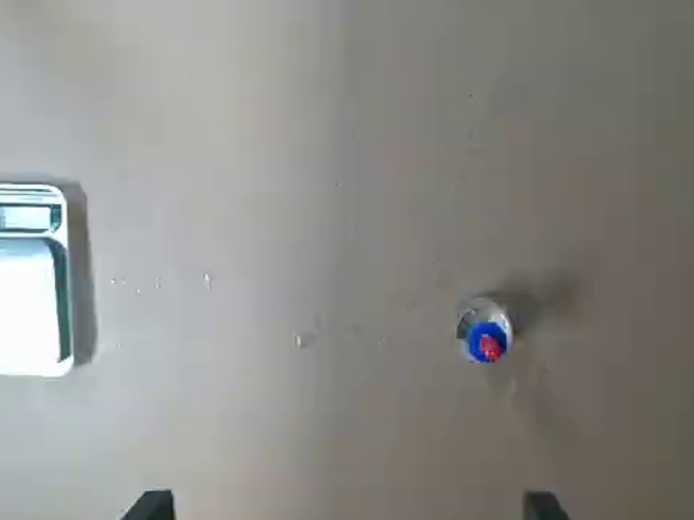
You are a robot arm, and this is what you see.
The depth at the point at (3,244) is 0.64 meters.
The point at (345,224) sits 0.62 meters from the camera.
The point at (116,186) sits 0.65 meters from the camera.
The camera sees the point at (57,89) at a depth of 0.65 meters.
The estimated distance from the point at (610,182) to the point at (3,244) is 0.63 meters.
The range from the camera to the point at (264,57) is 0.62 meters.
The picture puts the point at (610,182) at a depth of 0.58 meters.
